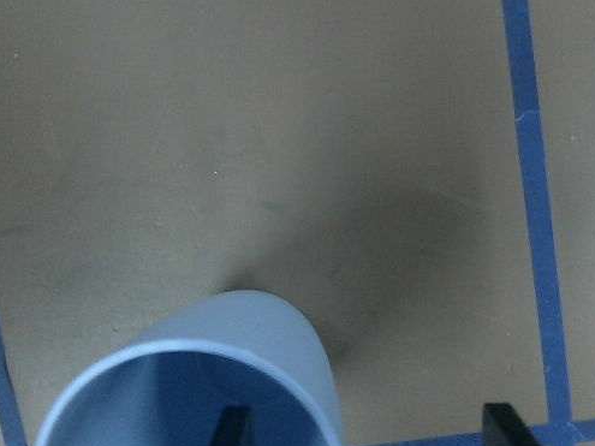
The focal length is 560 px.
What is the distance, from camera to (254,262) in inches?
9.30

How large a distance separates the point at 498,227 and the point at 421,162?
0.042 metres

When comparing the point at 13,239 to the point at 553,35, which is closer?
the point at 553,35

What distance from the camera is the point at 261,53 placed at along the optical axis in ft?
0.743

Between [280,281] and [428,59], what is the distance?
10.9 cm

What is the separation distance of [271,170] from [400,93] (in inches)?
2.40

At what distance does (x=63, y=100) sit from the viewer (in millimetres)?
235

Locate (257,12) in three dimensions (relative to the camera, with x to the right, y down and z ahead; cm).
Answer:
(-1.6, -8.4, 22.5)

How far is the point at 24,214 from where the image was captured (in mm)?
242

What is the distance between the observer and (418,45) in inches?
8.70

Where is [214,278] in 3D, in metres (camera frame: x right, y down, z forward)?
(-0.035, 0.023, 0.238)

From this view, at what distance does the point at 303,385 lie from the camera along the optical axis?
0.133 m

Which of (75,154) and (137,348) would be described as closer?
(137,348)

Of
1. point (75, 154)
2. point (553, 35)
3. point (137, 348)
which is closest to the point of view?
point (137, 348)

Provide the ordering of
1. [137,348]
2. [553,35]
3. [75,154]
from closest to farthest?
1. [137,348]
2. [553,35]
3. [75,154]

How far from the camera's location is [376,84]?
8.82 inches

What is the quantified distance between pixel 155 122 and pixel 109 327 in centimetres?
9.0

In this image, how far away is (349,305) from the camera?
0.235 metres

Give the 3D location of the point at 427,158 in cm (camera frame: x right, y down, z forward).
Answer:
(5.3, -2.6, 22.6)

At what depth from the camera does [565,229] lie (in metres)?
0.225

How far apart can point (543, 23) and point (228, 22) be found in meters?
0.125

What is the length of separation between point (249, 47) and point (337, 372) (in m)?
0.140
